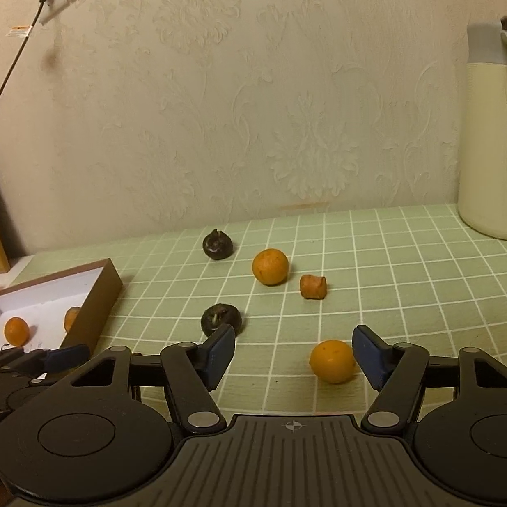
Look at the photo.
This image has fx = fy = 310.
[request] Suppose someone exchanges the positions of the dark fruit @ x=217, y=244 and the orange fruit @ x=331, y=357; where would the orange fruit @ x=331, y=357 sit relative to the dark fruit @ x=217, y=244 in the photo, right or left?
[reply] Left
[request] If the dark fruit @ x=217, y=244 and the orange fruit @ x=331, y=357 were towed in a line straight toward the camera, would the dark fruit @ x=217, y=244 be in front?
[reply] No
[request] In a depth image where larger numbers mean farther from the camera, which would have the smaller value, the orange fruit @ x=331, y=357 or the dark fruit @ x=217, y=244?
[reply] The orange fruit
